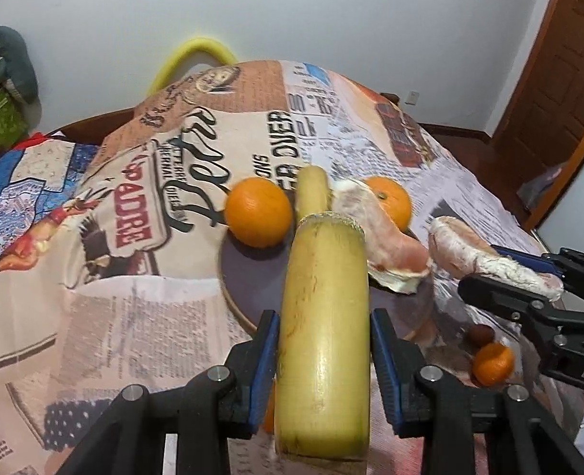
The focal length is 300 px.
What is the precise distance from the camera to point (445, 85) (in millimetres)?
1558

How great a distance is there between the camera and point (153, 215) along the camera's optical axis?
0.293 m

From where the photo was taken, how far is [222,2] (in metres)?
0.970

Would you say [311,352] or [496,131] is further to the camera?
[496,131]

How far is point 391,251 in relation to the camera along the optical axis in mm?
243

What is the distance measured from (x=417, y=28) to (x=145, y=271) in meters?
1.743

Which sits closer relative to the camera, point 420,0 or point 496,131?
point 420,0

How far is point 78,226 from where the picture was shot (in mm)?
252

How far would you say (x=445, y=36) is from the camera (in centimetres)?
127.1

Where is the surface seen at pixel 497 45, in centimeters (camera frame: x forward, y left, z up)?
(131.7, -134.4, 134.2)

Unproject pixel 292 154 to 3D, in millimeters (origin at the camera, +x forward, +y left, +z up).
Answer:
(411, 1, 118)

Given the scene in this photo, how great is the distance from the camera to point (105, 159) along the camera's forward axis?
0.452 m

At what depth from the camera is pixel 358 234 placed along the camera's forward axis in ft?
0.433

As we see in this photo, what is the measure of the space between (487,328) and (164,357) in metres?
0.267

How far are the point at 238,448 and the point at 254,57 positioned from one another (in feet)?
4.860

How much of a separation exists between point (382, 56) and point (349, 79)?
1.022 metres

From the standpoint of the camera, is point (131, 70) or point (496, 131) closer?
point (131, 70)

